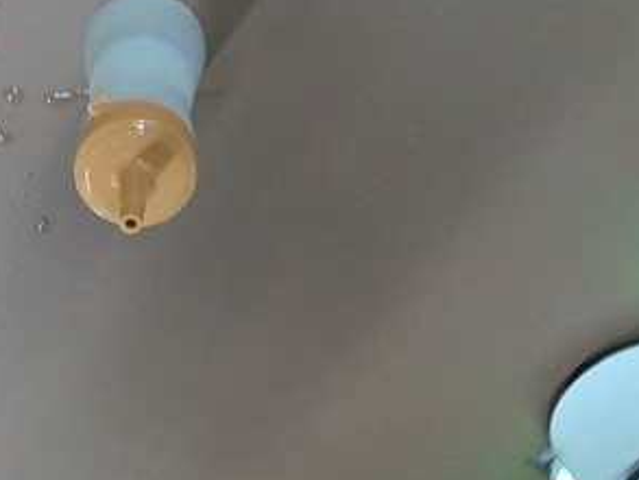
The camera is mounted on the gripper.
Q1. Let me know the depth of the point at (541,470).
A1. In camera coordinates, the point at (541,470) has a depth of 28.8 inches.

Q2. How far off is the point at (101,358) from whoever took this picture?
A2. From where the picture was taken, the point at (101,358) is about 23.8 inches away.

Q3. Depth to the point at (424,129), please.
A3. Looking through the camera, the point at (424,129) is about 21.4 inches away.

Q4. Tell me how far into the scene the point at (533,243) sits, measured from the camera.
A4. The point at (533,243) sits 23.8 inches from the camera.

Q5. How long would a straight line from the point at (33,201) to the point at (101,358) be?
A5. Straight-line distance, the point at (33,201) to the point at (101,358): 5.4 inches.

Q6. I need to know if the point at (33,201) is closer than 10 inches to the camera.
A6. no

